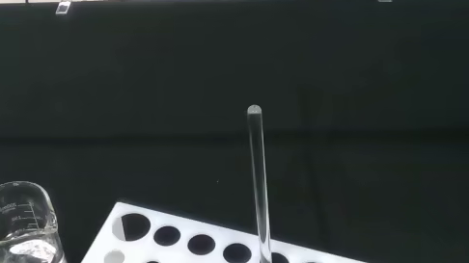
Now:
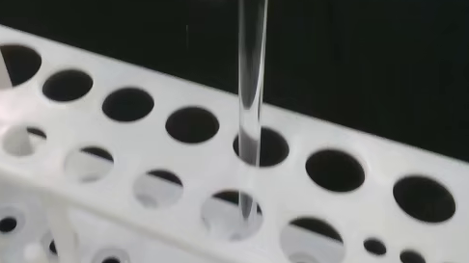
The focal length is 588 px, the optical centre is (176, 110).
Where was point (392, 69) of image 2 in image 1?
[352, 202]
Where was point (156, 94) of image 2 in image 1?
[216, 238]
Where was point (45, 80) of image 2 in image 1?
[154, 233]
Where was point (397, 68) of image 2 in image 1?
[355, 201]
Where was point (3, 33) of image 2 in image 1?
[126, 207]
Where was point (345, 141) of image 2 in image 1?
[318, 257]
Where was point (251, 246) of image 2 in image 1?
out of view
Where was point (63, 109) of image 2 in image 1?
[167, 250]
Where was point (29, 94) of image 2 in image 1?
[148, 243]
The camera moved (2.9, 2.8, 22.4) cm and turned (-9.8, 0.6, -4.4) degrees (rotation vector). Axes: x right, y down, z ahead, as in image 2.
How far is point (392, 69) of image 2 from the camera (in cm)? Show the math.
Match in image 1: (352, 202)
Lens distortion: small
With the camera's turn undone = (352, 202) rotated by (9.8, -0.6, 4.4) degrees = (339, 113)
Parallax in x = 339 - 392 = -53 px
Pixels from centre = 339 - 176 = 163 px
Depth = (focal length * move right - pixels from centre * move ahead) / parallax = (588 * 2.9 - 163 * 22.4) / (-53) = (1705.2 - 3651.2) / (-53) = -1946 / (-53) = 36.7 cm
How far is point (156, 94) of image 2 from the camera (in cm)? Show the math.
Match in image 1: (216, 238)
Lens distortion: small
With the camera's turn undone = (216, 238) rotated by (9.8, -0.6, 4.4) degrees = (203, 138)
Parallax in x = 203 - 156 = 47 px
Pixels from centre = 203 - 176 = 27 px
Depth = (focal length * move right - pixels from centre * move ahead) / parallax = (588 * 2.9 - 27 * 22.4) / 47 = (1705.2 - 604.8) / 47 = 1100.4 / 47 = 23.4 cm
